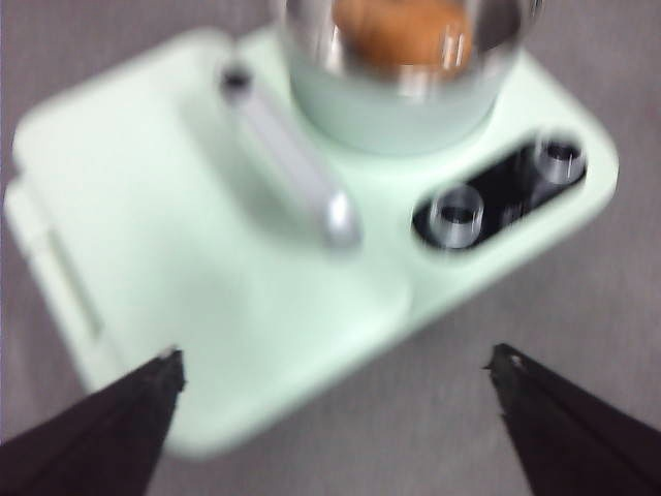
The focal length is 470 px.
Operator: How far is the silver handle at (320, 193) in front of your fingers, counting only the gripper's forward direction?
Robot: The approach depth from the fingertips to the silver handle at (320, 193) is about 5.2 in.
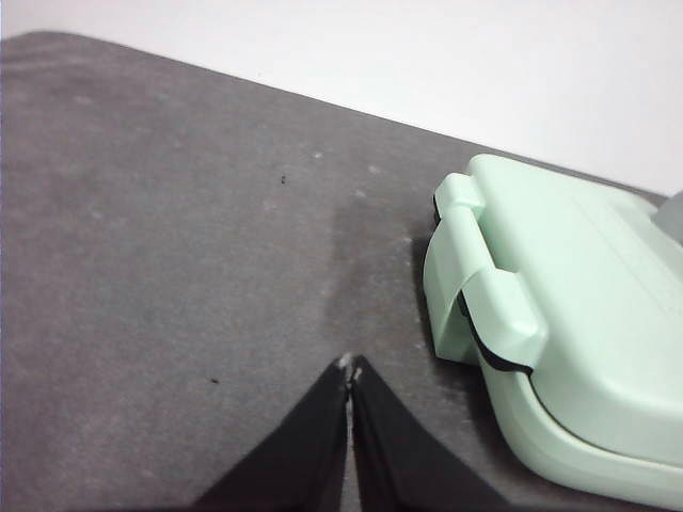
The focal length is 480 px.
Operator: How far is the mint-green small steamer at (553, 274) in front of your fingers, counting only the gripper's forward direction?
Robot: The approach depth from the fingertips to the mint-green small steamer at (553, 274) is about 5.0 in.
